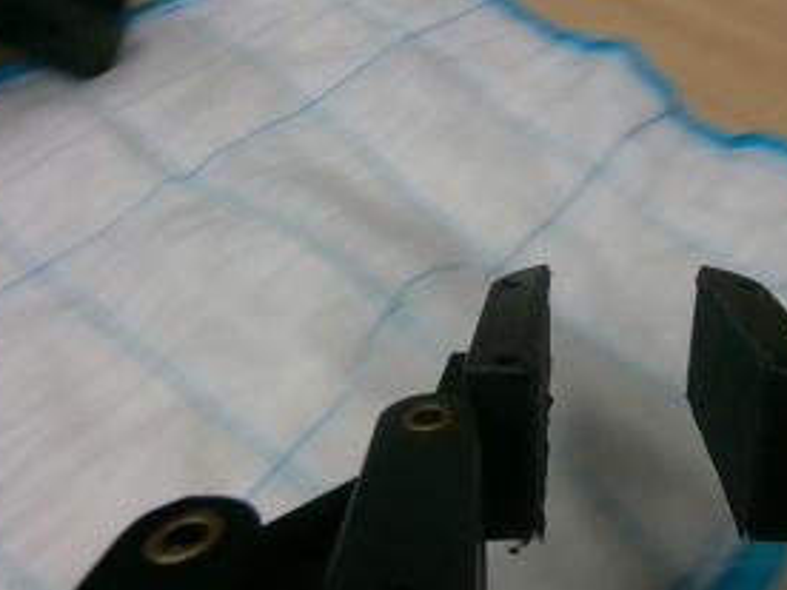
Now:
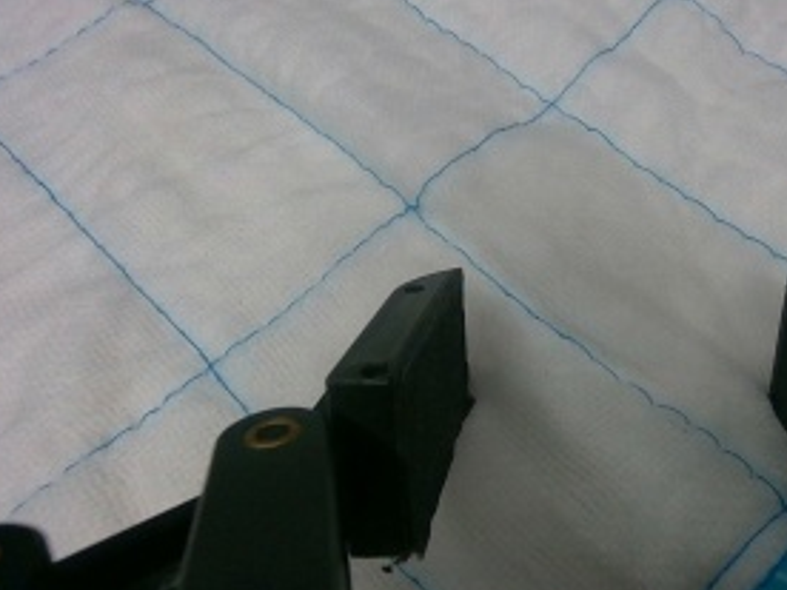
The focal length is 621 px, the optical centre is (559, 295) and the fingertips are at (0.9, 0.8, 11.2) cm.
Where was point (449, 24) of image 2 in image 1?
[424, 197]
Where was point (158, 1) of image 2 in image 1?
[197, 176]
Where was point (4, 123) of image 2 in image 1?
[82, 283]
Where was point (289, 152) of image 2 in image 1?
[301, 278]
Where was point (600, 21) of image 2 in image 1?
[543, 196]
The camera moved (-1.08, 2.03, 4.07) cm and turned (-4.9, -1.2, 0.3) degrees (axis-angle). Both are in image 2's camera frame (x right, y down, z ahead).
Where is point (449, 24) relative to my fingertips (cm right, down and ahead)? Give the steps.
In image 1: (424, 197)
Lens distortion: small
Without the rotation = (424, 197) rotated by (4.9, 1.2, -0.3) degrees = (435, 143)
Parallax in y = 143 − 24 = 119 px
Pixels from centre = 143 − 295 = -152 px
Depth = (focal length × move down − pixels from centre × move ahead) / parallax = (621 × 2.03 − (-152) × 4.07) / 119 = (1260.63 − (-618.64)) / 119 = 1879.27 / 119 = 15.8 cm
Right of the camera = (x − centre x) × depth / focal length = (449 − 559) × 15.8 / 621 = -2.8 cm
Down from the camera = (y − centre y) × depth / focal length = (24 − 295) × 15.8 / 621 = -6.9 cm
Offset = (right, down, depth) − fingertips = (-2.8, -6.9, 15.8) − (0.9, 0.8, 11.2) = (-3.7, -7.7, 4.6) cm
Would the fingertips close on that exact spot? no
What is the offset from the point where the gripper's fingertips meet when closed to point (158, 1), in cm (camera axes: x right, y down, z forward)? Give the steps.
In image 1: (197, 176)
Lens distortion: small
Without the rotation = (197, 176) rotated by (4.9, 1.2, -0.3) degrees = (206, 124)
Parallax in y = 124 − 1 = 123 px
Pixels from centre = 124 − 295 = -171 px
Depth = (focal length × move down − pixels from centre × move ahead) / parallax = (621 × 2.03 − (-171) × 4.07) / 123 = (1260.63 − (-695.97)) / 123 = 1956.6 / 123 = 15.9 cm
Right of the camera ≈ -10.4 cm
Down from the camera ≈ -7.6 cm
Offset = (right, down, depth) − fingertips = (-10.4, -7.6, 15.9) − (0.9, 0.8, 11.2) = (-11.3, -8.4, 4.7) cm
Would the fingertips close on that exact spot? no
